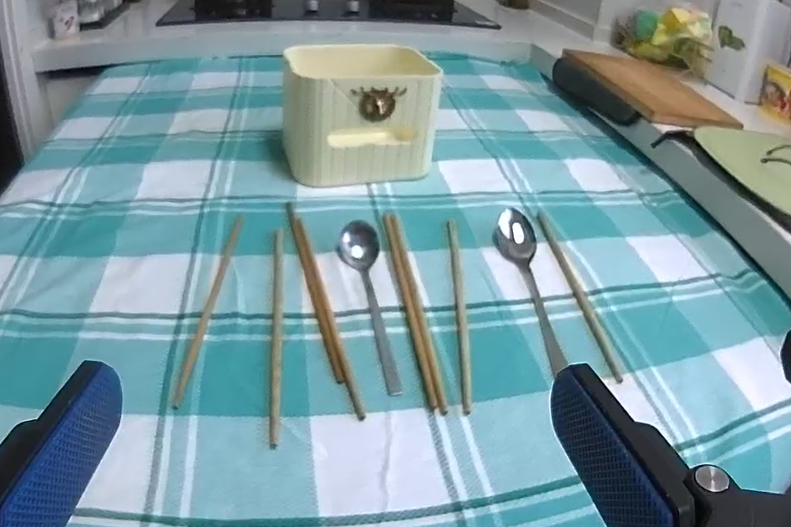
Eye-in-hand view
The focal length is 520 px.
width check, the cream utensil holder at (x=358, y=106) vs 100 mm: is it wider yes
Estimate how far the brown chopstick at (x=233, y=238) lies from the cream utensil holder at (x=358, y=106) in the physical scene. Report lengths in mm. 180 mm
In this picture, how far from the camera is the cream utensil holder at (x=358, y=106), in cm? 50.9 cm
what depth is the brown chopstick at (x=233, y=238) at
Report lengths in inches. 18.5 in
